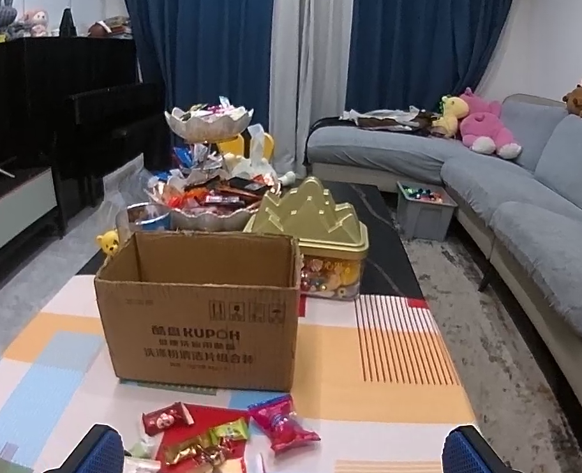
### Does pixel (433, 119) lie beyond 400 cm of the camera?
no

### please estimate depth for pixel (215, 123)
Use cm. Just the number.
79

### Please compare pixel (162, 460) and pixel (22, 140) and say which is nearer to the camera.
pixel (162, 460)

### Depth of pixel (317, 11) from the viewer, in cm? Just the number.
250

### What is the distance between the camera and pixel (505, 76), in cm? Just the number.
258

